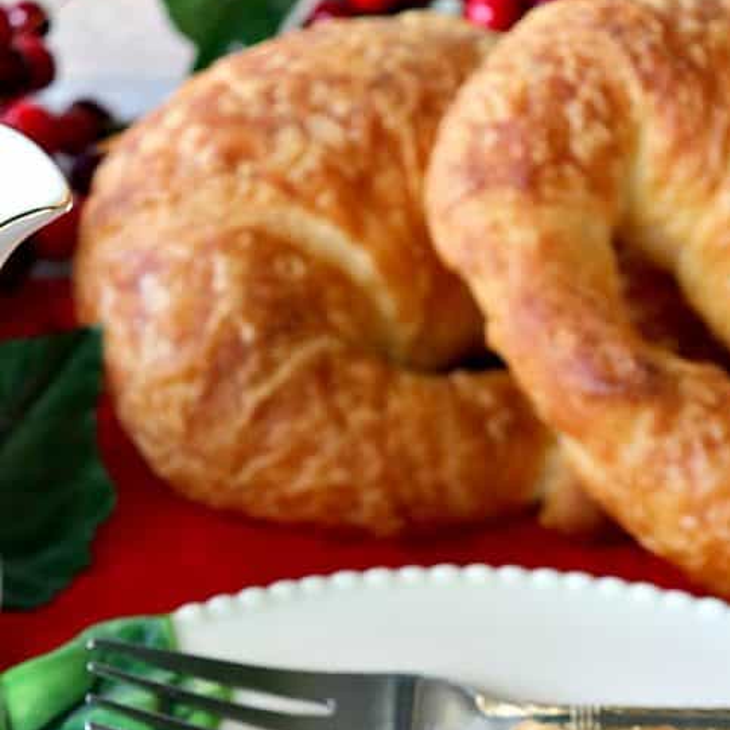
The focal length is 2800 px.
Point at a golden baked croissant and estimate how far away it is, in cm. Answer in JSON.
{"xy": [305, 288], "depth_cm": 64.0}
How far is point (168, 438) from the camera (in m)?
0.639
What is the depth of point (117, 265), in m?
0.644
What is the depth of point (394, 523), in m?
0.649
